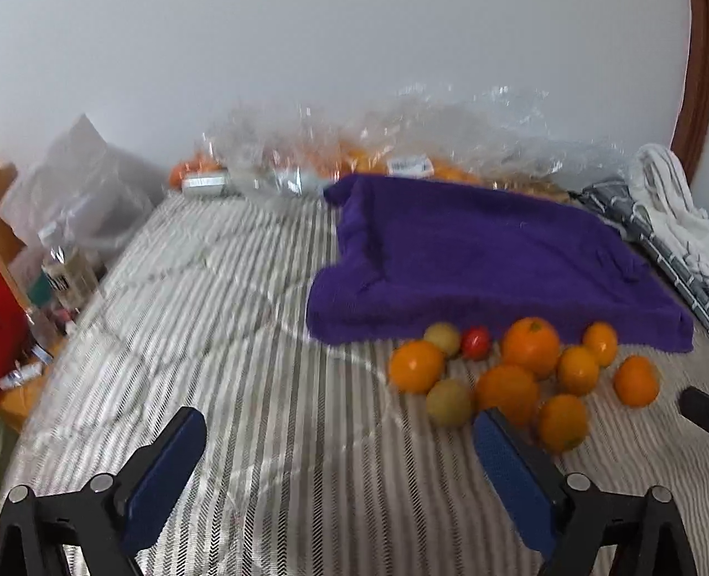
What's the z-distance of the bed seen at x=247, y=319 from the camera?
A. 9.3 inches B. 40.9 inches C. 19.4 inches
A.
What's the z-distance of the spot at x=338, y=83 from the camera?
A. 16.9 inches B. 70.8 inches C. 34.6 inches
A.
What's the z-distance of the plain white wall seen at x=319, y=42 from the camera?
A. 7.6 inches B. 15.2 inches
B.
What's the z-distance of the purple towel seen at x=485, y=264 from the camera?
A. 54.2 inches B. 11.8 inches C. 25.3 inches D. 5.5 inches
B.
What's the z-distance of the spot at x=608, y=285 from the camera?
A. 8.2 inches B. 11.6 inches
B.
